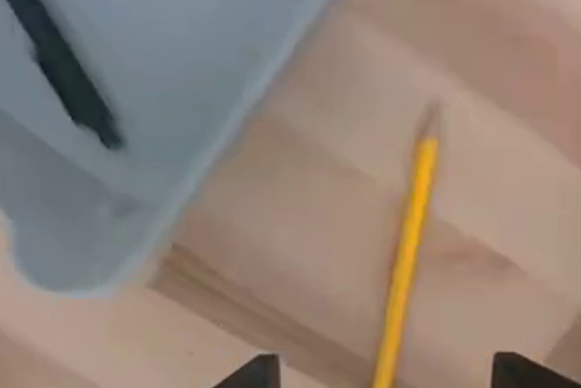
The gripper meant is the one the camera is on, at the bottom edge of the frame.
Which way and how far, horizontally and vertically, to line the fingers up with the yellow pencil at pixel (429, 142)?
=> That's 2.5 cm to the right and 2.6 cm up.
Please estimate how far the yellow pencil at pixel (429, 142) lies ahead of the gripper tips along its pointing axis.
=> Around 12.0 cm forward.
